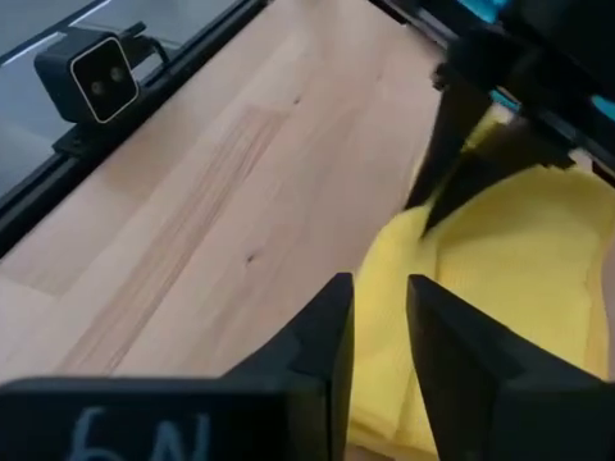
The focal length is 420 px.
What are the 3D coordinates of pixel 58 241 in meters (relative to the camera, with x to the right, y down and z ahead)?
(-0.134, 0.006, 0.232)

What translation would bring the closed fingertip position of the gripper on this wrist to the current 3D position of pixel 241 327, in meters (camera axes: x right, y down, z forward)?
(-0.049, 0.028, 0.091)

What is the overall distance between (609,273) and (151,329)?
0.790 feet

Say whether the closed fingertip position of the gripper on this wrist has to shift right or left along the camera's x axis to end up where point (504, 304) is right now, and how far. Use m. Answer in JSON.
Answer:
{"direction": "right", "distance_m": 0.079}

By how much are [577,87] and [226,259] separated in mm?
183

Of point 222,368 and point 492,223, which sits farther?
point 492,223

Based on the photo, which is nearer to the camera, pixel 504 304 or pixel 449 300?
pixel 449 300

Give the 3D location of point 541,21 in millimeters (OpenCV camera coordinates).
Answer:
(84, -75, 142)

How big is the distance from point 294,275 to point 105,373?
95mm

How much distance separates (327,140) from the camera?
0.287 m

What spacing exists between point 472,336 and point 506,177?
145mm

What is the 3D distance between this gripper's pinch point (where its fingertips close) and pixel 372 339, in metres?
0.072

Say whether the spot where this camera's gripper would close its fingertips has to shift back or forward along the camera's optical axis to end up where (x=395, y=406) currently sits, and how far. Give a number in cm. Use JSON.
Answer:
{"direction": "forward", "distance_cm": 4.8}

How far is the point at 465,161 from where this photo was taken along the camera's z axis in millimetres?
199

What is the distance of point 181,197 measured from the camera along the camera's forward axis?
253mm

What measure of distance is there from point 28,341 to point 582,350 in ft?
0.833

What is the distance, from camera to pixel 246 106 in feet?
1.016

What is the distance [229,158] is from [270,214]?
5.7 centimetres

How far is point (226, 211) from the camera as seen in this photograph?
0.804ft

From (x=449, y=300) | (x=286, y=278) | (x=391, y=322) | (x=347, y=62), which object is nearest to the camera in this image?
(x=449, y=300)

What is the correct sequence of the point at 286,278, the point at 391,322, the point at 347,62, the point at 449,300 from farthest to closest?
1. the point at 347,62
2. the point at 286,278
3. the point at 391,322
4. the point at 449,300

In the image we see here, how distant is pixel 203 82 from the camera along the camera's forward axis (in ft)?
1.082

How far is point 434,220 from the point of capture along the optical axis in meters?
0.211

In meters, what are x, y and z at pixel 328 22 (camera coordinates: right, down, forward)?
(0.021, -0.200, 0.397)

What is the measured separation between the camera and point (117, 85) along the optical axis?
27.9 centimetres

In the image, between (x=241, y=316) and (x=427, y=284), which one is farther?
(x=241, y=316)

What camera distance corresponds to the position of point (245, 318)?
20.2 cm
